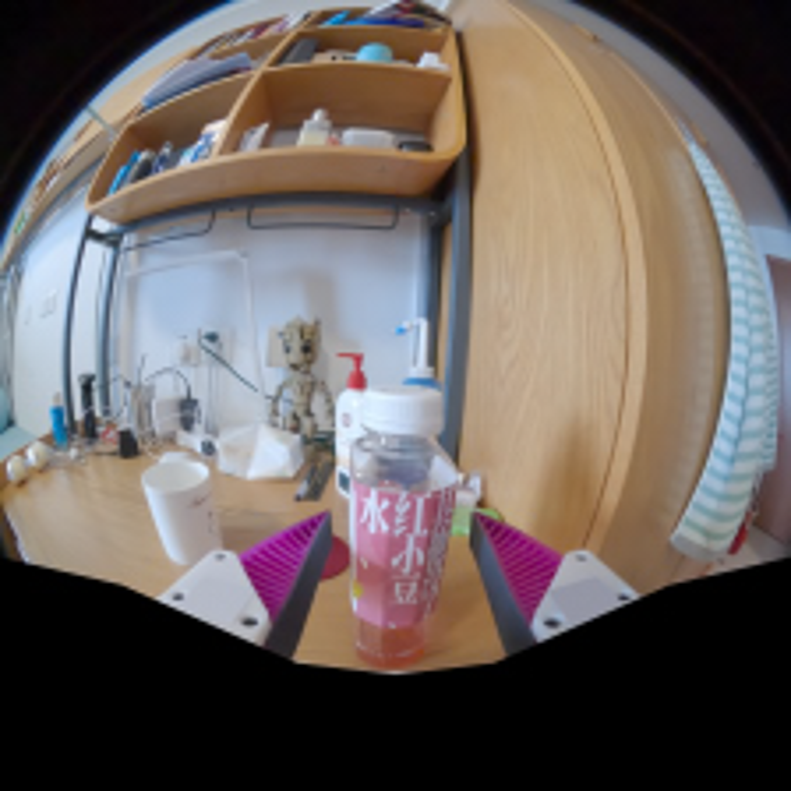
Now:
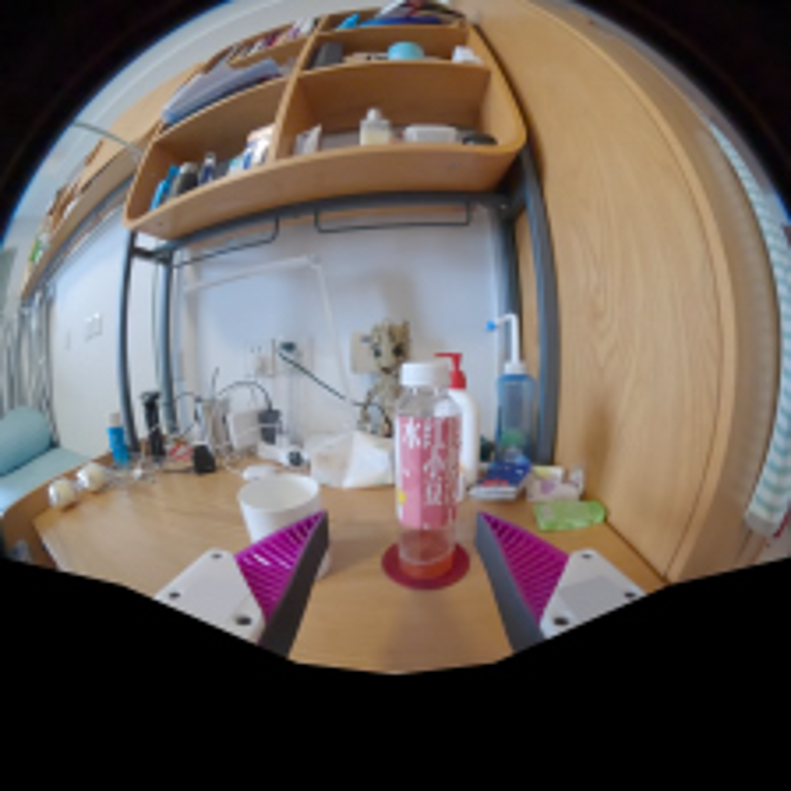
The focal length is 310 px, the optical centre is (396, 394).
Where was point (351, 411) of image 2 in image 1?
[263, 404]
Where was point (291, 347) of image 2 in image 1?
[214, 338]
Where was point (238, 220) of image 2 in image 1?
[180, 210]
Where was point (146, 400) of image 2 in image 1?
[83, 382]
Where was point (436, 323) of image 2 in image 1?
[353, 323]
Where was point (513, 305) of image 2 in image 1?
[431, 310]
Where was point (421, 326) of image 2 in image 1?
[339, 325]
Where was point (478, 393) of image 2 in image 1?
hidden
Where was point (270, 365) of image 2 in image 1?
[194, 354]
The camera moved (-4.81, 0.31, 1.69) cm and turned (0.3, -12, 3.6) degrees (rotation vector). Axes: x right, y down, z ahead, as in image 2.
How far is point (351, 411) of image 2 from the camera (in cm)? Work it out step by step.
Same point in image 1: (263, 404)
Lens distortion: too large to triangulate
Depth ≈ 66.3 cm
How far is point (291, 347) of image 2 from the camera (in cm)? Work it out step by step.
Same point in image 1: (214, 338)
Lens distortion: too large to triangulate
Depth ≈ 64.5 cm
